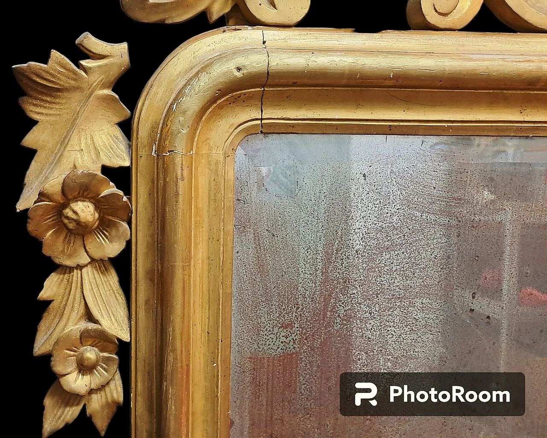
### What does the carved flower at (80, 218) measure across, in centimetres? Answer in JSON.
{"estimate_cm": 8.4}

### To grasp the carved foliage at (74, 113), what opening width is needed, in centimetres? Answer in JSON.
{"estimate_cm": 9.2}

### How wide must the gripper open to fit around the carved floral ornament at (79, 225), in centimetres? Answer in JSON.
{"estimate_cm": 8.4}

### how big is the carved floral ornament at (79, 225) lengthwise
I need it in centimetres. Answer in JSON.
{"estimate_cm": 33.3}

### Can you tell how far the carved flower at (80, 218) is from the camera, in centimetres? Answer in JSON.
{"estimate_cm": 81.3}

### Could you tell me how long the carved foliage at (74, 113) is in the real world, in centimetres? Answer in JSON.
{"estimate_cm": 15.3}

